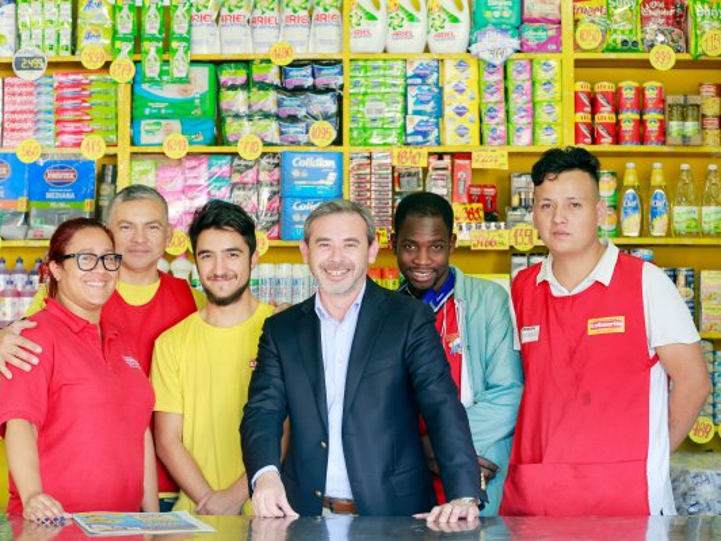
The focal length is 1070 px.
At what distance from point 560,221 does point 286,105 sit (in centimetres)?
223

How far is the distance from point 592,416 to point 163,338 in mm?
1286

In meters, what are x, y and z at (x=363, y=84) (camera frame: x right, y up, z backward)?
(0.02, 0.86, -4.94)

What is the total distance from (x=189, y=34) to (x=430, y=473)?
284 cm

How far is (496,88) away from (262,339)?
97.5 inches

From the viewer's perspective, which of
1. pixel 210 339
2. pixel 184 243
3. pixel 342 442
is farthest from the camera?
pixel 184 243

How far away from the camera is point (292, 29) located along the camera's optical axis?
4.95m

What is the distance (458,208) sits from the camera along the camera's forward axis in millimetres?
4876

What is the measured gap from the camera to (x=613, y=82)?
204 inches

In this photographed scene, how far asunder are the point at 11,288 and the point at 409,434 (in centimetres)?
284

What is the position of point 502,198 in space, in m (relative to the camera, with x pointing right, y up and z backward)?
(0.69, 0.35, -5.20)

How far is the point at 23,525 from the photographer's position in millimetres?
2326

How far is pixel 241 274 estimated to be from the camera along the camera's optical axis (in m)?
3.19

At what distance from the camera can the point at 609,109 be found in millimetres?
4944

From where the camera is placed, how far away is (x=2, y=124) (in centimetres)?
505

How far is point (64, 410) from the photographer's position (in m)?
2.70

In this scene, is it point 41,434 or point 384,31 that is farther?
point 384,31

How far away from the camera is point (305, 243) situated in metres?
2.86

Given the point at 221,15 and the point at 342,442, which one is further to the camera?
the point at 221,15

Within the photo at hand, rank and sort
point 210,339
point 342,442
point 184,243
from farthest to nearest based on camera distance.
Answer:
point 184,243, point 210,339, point 342,442

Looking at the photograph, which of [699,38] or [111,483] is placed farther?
[699,38]

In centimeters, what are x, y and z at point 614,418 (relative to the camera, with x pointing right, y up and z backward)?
(69, -40, -291)

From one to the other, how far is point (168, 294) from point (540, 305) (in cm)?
122
